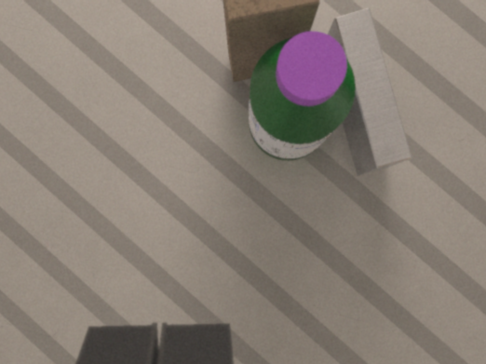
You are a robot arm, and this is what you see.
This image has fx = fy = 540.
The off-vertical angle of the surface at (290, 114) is 27 deg.
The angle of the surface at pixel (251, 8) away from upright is 89 deg.
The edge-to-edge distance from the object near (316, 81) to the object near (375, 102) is 0.008 metres.
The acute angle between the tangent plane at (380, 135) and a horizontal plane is 0 deg.
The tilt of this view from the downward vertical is 4 deg.
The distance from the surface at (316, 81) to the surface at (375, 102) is 0.089 metres.
